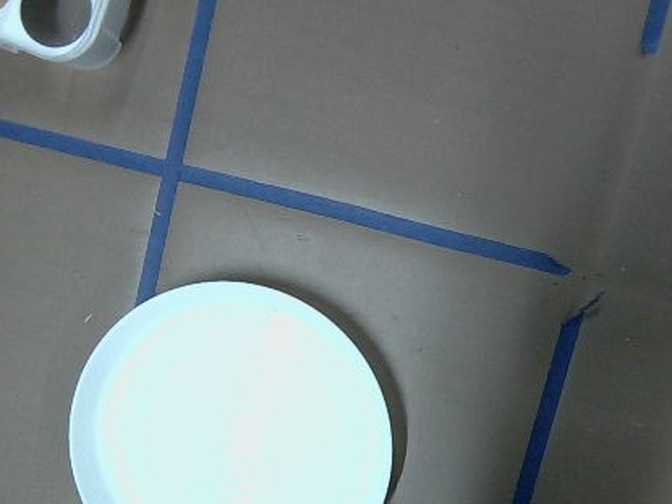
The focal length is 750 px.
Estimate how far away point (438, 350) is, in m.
0.42
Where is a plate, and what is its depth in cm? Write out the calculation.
Position in the image: (224, 402)
Edge pixels: (70, 420), (391, 459)
Apparent size = √((391 − 70)² + (459 − 420)²) = 323 px
Real size ≈ 18.4 cm
Depth = focal length × real size / apparent size = 750 × 18.4 / 323 = 42.7 cm
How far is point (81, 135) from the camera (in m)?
0.42
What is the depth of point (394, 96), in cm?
40.6
